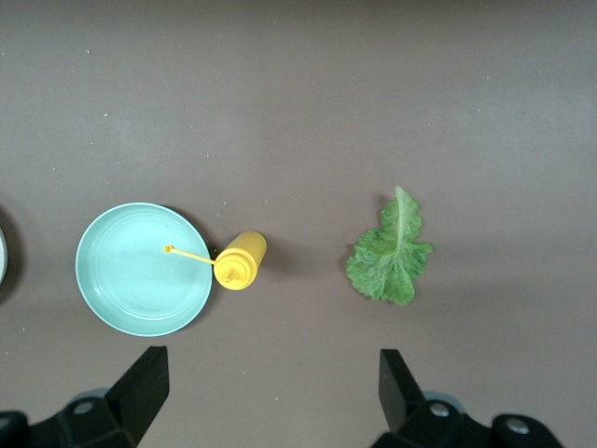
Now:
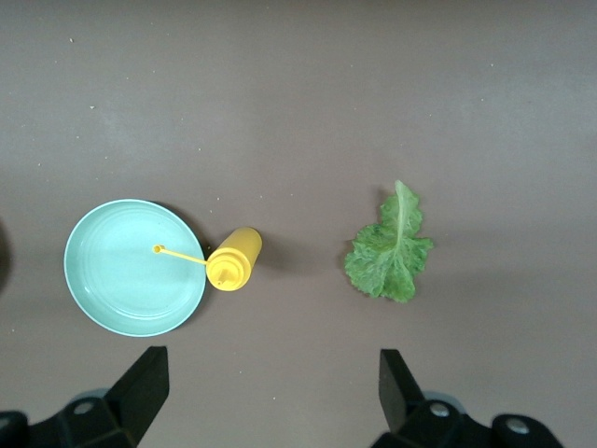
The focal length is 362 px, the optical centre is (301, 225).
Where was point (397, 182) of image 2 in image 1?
[397, 188]
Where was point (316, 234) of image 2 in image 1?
[319, 238]
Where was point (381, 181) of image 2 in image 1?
[382, 187]
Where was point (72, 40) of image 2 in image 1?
[88, 52]
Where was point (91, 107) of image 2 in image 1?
[105, 115]
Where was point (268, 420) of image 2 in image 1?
[270, 420]
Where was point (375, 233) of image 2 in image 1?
[376, 238]
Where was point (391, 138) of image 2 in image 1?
[391, 146]
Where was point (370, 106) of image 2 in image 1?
[372, 116]
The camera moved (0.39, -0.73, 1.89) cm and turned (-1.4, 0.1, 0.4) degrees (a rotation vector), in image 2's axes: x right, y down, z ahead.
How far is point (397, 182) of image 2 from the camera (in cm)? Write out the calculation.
Same point in image 1: (397, 188)
Lens distortion: small
Corrected for the turn = (397, 188) rotated by (1.4, -0.1, -0.4) degrees = (396, 178)
Shift in y = 178 - 182 = -4 px, too small to triangulate
Depth ~ 48.0 cm
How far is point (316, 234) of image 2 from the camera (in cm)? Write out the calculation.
Same point in image 1: (319, 238)
Lens distortion: small
Corrected for the turn = (319, 238) rotated by (1.4, -0.1, -0.4) degrees = (318, 229)
Shift in y = 229 - 234 = -5 px, too small to triangulate
Depth ~ 51.8 cm
